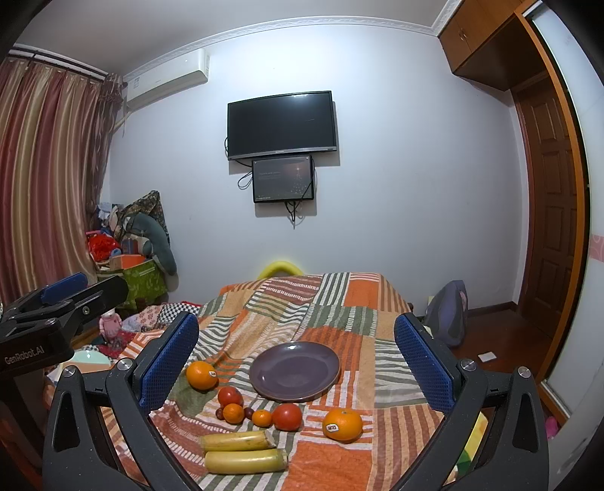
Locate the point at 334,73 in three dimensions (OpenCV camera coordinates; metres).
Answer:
(0.283, -1.266, 1.303)

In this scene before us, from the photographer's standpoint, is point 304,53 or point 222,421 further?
point 304,53

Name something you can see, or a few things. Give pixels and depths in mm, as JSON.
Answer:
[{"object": "empty purple plate", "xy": [295, 371], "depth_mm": 455}, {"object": "backpack", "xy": [449, 317], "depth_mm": 1223}]

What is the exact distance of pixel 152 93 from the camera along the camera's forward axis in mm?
1398

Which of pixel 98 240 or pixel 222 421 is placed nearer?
pixel 222 421

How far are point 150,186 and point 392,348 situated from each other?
198.4cm

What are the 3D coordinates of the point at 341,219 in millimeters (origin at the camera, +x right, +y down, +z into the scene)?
(303, -204, 1502)

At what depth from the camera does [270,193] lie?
1444mm

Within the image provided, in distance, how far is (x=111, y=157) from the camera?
1625 mm

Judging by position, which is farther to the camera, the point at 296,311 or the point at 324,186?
the point at 324,186

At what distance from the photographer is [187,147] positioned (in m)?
1.530

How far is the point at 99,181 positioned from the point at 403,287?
9.031 ft

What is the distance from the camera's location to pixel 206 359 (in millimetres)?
495

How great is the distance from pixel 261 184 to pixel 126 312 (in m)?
1.310

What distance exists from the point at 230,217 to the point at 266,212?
0.858 ft

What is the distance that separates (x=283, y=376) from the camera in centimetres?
44.1

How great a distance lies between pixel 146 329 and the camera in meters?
0.929

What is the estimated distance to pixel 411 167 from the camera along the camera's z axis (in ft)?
4.505
